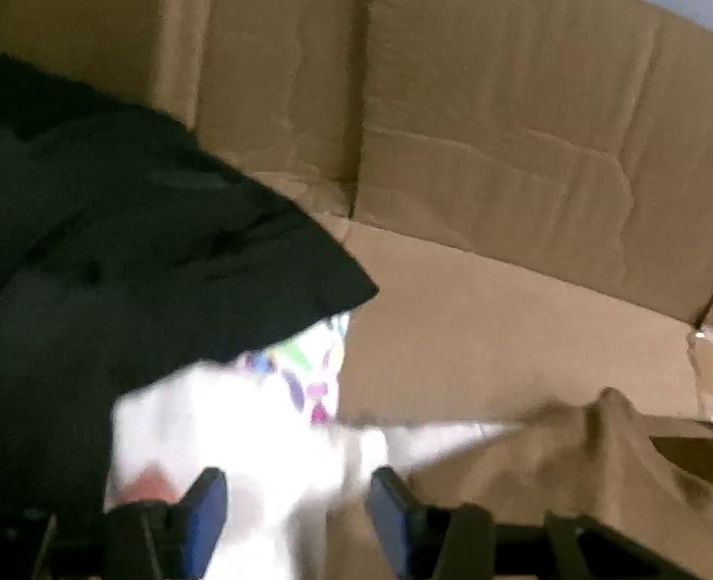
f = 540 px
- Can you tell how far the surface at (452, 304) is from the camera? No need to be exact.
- Roughly 37 cm.
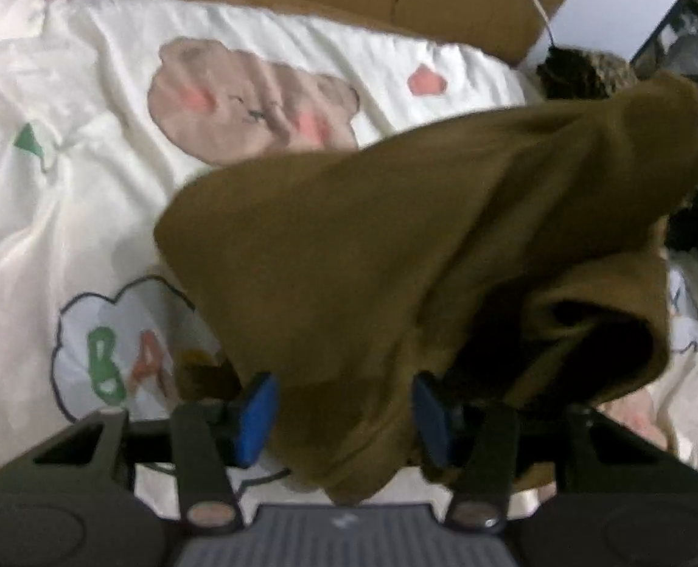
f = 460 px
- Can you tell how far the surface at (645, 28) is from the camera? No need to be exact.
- Roughly 56 cm.
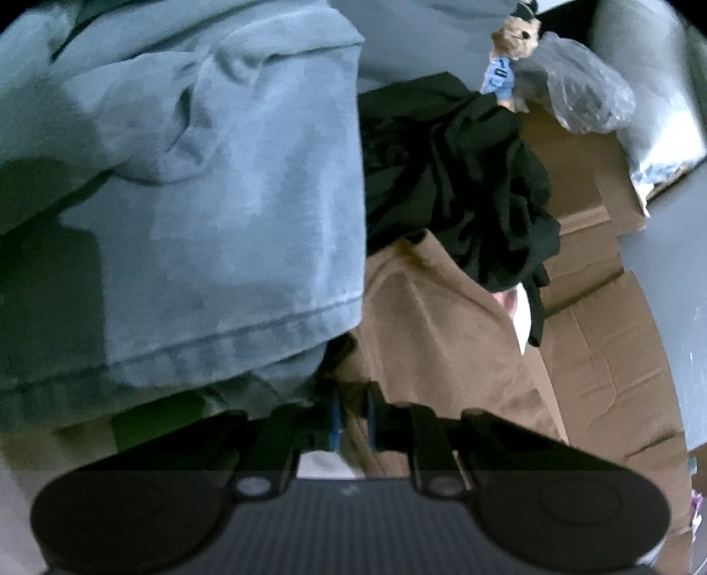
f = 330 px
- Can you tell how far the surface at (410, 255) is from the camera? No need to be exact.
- Roughly 22 cm.
